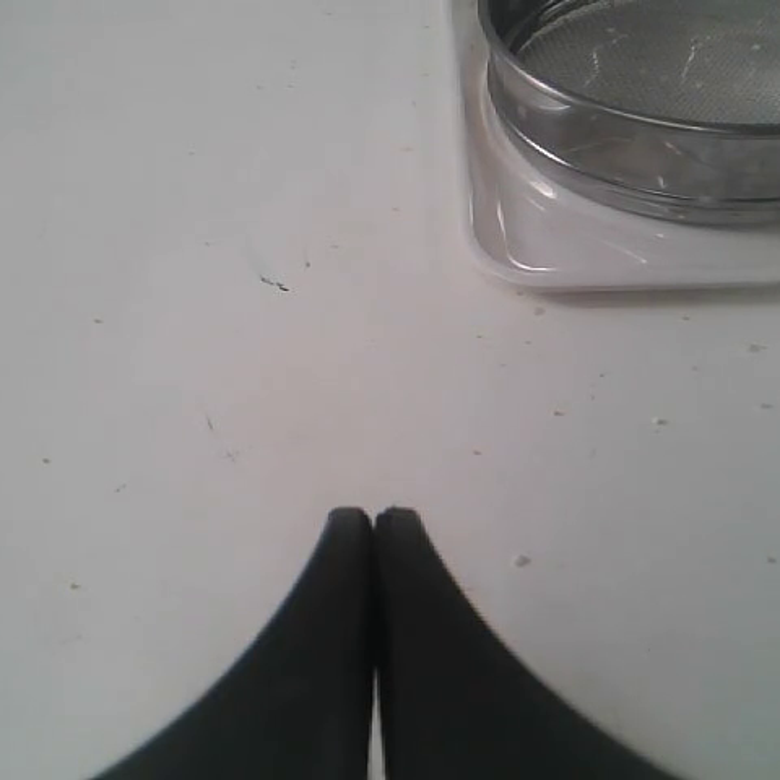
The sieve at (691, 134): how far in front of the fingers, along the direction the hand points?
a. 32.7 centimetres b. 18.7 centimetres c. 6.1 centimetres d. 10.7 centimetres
b

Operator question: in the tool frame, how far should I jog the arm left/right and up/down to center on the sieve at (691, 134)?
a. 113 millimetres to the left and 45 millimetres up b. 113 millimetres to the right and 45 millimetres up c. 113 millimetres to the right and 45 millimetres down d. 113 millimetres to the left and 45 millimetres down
b

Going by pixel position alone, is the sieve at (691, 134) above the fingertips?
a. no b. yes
b

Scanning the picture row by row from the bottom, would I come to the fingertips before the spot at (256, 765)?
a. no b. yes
a

